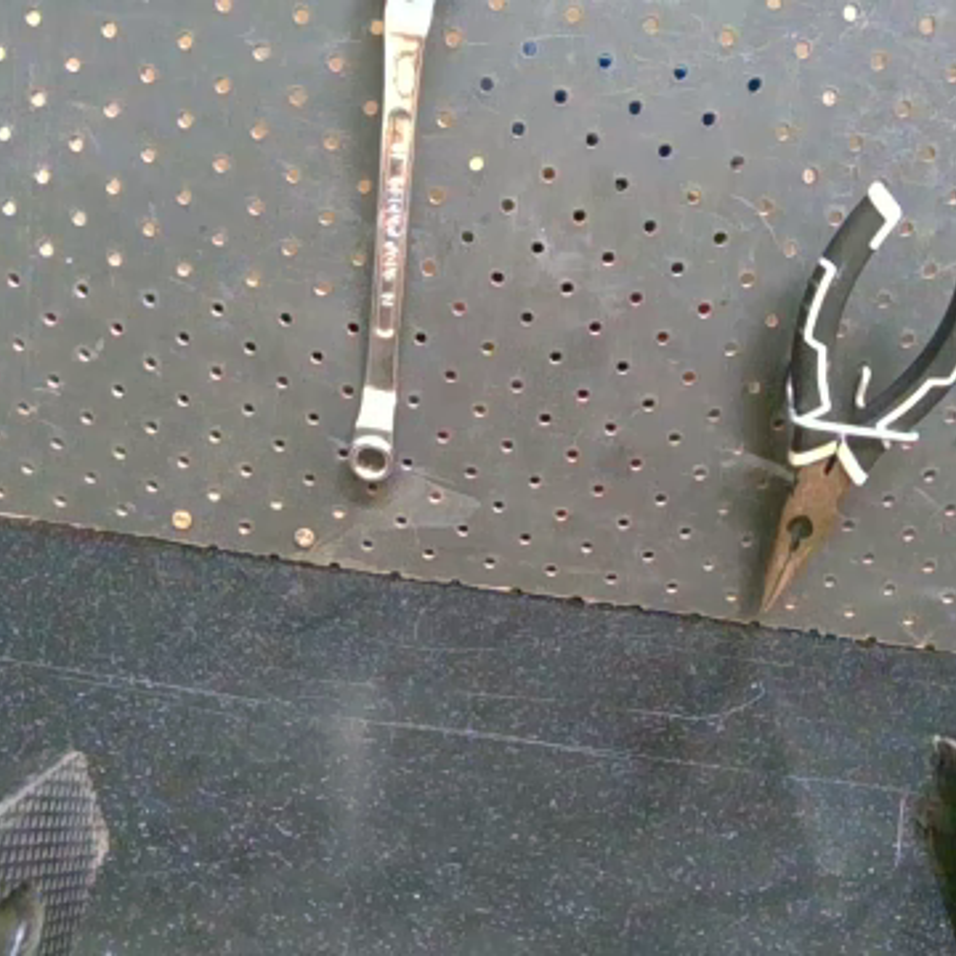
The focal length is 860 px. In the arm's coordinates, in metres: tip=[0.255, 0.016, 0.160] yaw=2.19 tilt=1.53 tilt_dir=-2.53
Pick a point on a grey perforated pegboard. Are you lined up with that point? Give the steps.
Grey perforated pegboard: at (17, 208)
Where the gripper would land if lowered straight down: below the image
Gap right in the image ≈ -0.191 m
Gap up in the image ≈ 0.249 m
Image right, in the arm's axes = (cos(yaw), sin(yaw)) = (cos(2.19), sin(2.19)) = (-0.580, 0.814)
Image up, in the arm's axes = (-sin(yaw), cos(yaw)) = (-0.814, -0.580)
Move = gap right × image right + gap up × image up = -0.191 × (-0.580, 0.814) + 0.249 × (-0.814, -0.580) = (-0.092, -0.300) m
New position = tip + move = (0.255, 0.016) + (-0.092, -0.300) = (0.163, -0.284) m
Length of the move = √((-0.092)² + (-0.300)²) = 0.314 m
Lined up (within 0.02 m)? 0.314 ≥ 0.02, so no
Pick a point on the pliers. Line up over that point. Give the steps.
Pliers: at (861, 428)
Where the gripper would land if lowered straight down: below the image
Gap right in the image ≈ 0.124 m
Gap up in the image ≈ 0.211 m
Image right, in the arm's axes = (cos(yaw), sin(yaw)) = (cos(2.19), sin(2.19)) = (-0.580, 0.814)
Image up, in the arm's axes = (-sin(yaw), cos(yaw)) = (-0.814, -0.580)
Move = gap right × image right + gap up × image up = 0.124 × (-0.580, 0.814) + 0.211 × (-0.814, -0.580) = (-0.244, -0.021) m
New position = tip + move = (0.255, 0.016) + (-0.244, -0.021) = (0.011, -0.005) m
Length of the move = √((-0.244)² + (-0.021)²) = 0.245 m
Lined up already (within 0.02 m)? 0.245 ≥ 0.02, so no
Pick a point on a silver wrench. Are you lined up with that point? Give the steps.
Silver wrench: at (389, 256)
Where the gripper would land if lowered straight down: below the image
Gap right in the image ≈ -0.050 m
Gap up in the image ≈ 0.241 m
Image right, in the arm's axes = (cos(yaw), sin(yaw)) = (cos(2.19), sin(2.19)) = (-0.580, 0.814)
Image up, in the arm's axes = (-sin(yaw), cos(yaw)) = (-0.814, -0.580)
Move = gap right × image right + gap up × image up = -0.050 × (-0.580, 0.814) + 0.241 × (-0.814, -0.580) = (-0.167, -0.180) m
New position = tip + move = (0.255, 0.016) + (-0.167, -0.180) = (0.088, -0.164) m
Length of the move = √((-0.167)² + (-0.180)²) = 0.246 m
Lined up (within 0.02 m)? 0.246 ≥ 0.02, so no
